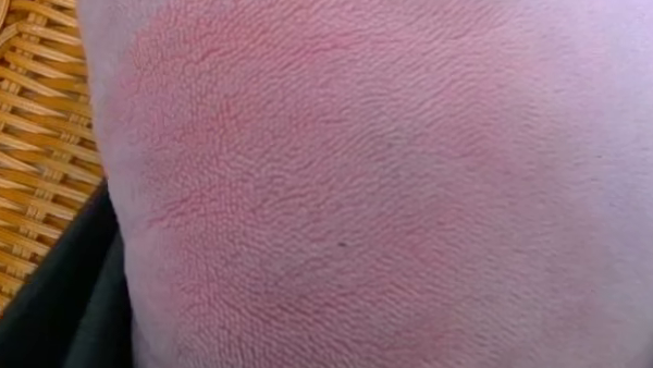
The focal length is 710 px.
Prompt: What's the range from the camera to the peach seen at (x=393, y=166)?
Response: That's 0.069m.

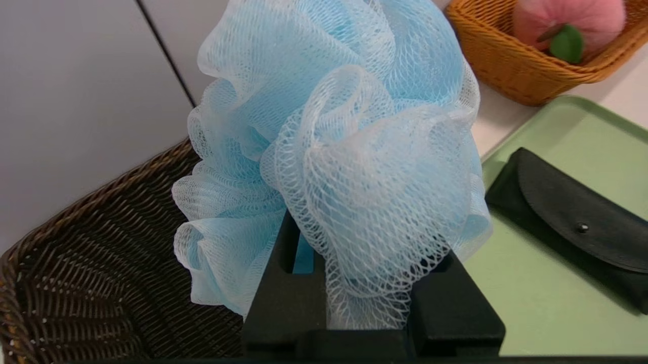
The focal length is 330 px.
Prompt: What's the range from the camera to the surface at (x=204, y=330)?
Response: That's 0.300m.

